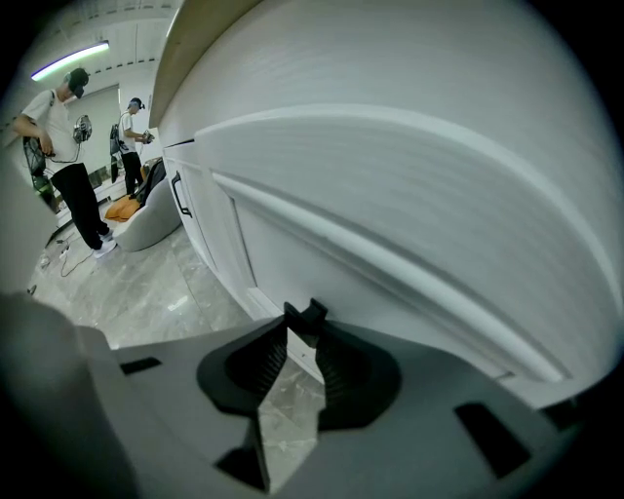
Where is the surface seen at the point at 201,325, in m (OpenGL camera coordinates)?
(-0.495, -0.356, -0.544)

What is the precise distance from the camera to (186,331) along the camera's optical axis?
1.677 feet

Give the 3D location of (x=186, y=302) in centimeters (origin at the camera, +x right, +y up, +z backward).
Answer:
(-64.3, -28.8, -61.8)

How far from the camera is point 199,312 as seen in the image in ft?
1.929

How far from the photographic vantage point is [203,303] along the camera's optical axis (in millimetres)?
623

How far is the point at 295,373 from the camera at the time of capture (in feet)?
1.453

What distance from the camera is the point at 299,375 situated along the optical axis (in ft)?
1.441

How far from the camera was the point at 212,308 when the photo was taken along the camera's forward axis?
0.607 m

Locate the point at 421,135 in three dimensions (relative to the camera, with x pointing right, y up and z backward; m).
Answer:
(0.034, 0.034, -0.031)

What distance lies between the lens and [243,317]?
23.04 inches

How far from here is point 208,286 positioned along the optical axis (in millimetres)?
698

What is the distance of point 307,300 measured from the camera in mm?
126
